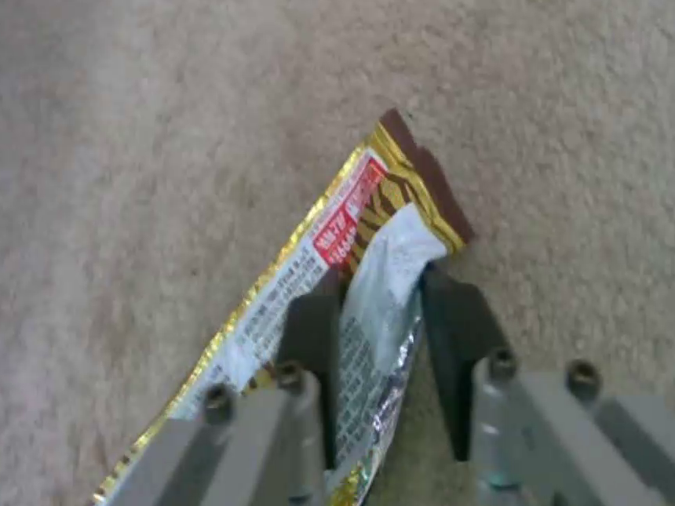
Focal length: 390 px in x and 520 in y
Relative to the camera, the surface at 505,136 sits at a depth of 0.137 m.
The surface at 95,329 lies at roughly 0.158 m from the camera.
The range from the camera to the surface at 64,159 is 0.176 m.
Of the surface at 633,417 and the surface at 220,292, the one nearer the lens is the surface at 633,417.
